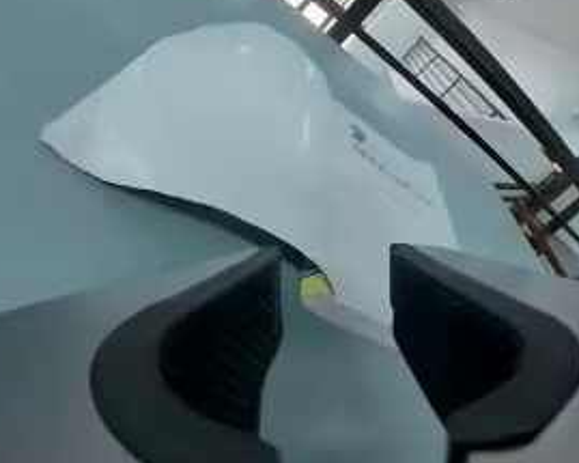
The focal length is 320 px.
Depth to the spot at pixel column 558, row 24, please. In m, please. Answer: 3.3 m
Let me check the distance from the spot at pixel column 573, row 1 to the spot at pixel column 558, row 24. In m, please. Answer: 0.5 m
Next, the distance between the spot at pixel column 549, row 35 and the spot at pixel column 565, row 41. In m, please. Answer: 0.4 m
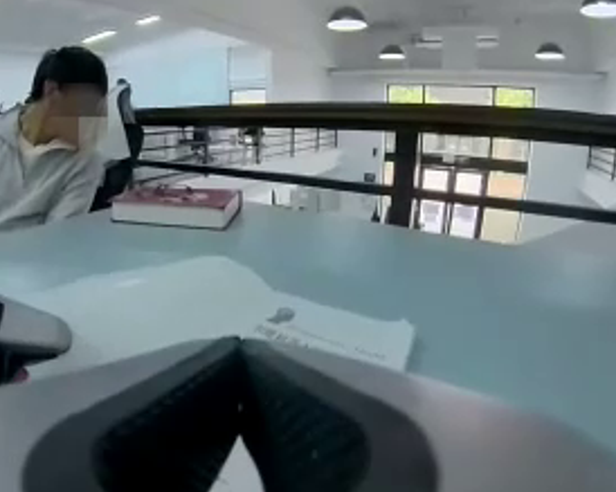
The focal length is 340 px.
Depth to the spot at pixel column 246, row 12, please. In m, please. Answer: 4.5 m
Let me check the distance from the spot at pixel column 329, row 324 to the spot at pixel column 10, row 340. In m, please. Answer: 0.3 m
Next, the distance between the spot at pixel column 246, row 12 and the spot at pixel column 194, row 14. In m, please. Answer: 1.1 m
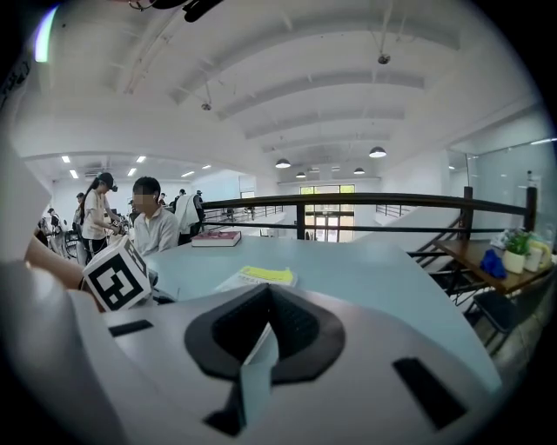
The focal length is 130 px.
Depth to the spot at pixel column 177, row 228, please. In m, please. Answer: 1.0 m
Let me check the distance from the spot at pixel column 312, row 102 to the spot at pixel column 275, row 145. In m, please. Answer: 2.6 m
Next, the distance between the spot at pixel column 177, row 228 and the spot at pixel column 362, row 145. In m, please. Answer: 6.8 m
